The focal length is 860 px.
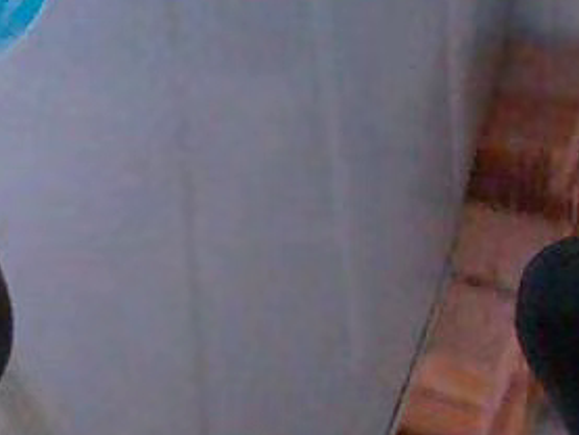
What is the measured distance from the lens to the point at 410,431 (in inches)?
31.98

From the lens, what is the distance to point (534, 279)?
0.104 m

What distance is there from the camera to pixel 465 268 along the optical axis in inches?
31.44

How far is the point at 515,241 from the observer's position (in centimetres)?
81.5

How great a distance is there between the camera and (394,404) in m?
0.732

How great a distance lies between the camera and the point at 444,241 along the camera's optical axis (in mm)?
796

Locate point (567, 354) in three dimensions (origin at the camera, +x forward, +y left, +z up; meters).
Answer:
(0.096, -0.030, -0.015)

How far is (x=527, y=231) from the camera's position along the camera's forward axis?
822 millimetres

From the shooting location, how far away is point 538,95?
924 mm

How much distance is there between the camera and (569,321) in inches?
3.75
